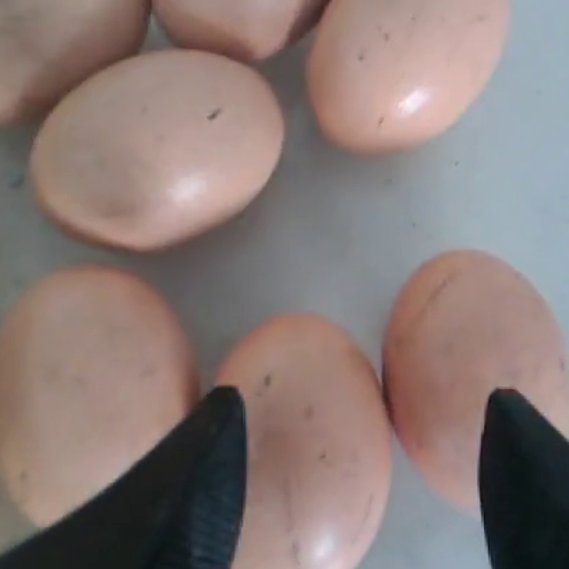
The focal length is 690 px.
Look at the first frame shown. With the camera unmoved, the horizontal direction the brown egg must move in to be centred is right.
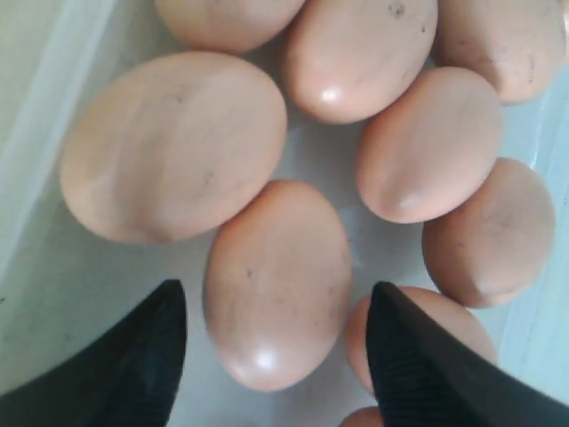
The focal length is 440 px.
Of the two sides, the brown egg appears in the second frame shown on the left.
